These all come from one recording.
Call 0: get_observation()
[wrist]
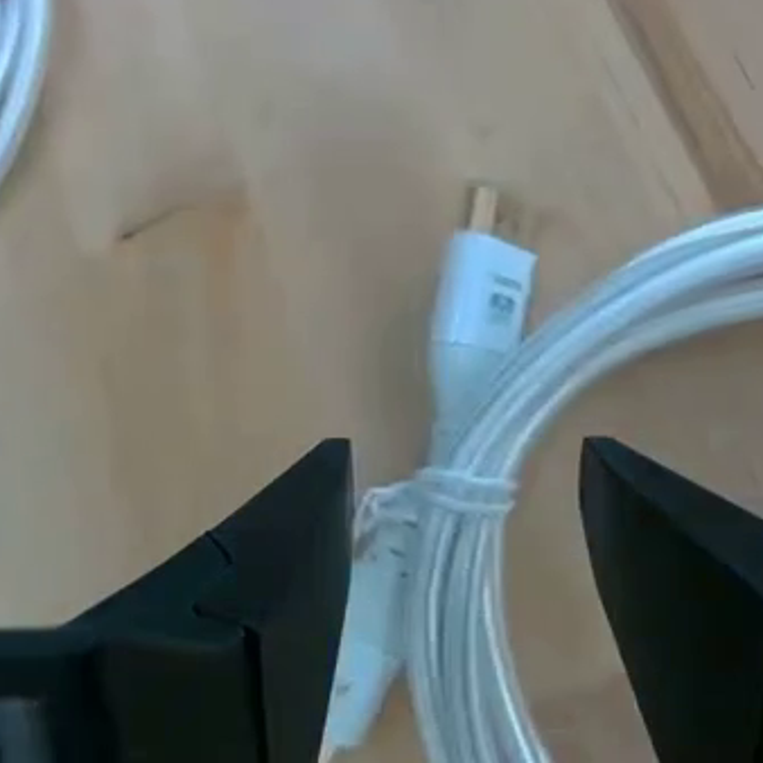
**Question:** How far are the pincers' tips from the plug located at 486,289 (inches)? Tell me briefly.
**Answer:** The plug located at 486,289 sits 1.9 inches from the gripper's fingertips.

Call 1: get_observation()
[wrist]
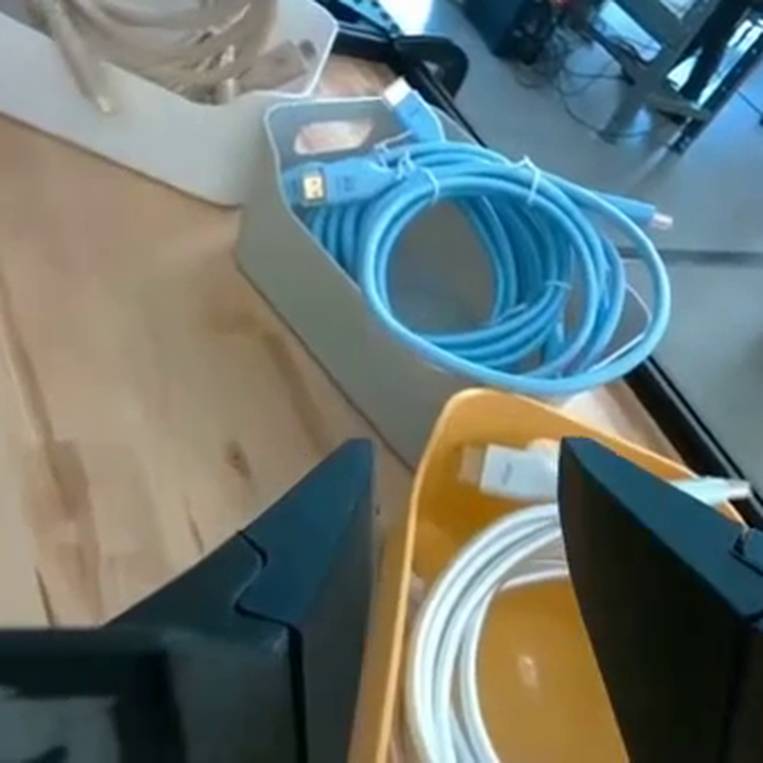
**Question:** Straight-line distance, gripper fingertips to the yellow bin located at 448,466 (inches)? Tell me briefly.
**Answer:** Right now, the yellow bin located at 448,466 is 7.4 inches from the gripper tips.

